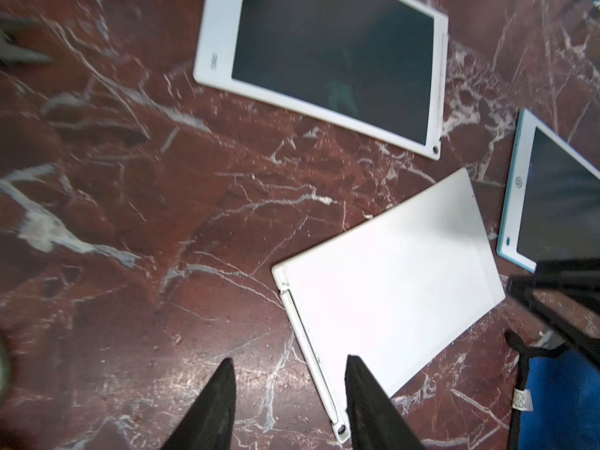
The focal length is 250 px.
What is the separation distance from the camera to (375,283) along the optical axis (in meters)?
0.246

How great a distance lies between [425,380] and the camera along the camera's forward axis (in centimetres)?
26.5

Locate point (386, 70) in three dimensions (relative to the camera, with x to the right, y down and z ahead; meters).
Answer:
(0.087, -0.146, 0.258)

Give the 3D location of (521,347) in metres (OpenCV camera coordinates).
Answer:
(0.269, 0.139, 0.318)

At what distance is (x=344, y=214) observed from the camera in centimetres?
23.7

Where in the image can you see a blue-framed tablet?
[570,203]

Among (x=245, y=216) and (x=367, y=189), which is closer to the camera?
(x=245, y=216)

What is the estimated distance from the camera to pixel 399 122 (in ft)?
0.854

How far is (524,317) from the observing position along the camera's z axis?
1.093 ft

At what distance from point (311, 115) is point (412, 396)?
274 mm

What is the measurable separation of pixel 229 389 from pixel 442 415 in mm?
290

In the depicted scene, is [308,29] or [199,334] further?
[308,29]

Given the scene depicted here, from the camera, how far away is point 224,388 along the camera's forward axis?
7.8 cm

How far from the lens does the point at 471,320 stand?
0.294 metres

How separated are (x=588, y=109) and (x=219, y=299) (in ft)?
2.007

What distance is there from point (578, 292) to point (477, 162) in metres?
0.184

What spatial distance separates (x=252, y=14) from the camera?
207 mm

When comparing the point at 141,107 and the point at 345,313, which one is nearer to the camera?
the point at 141,107
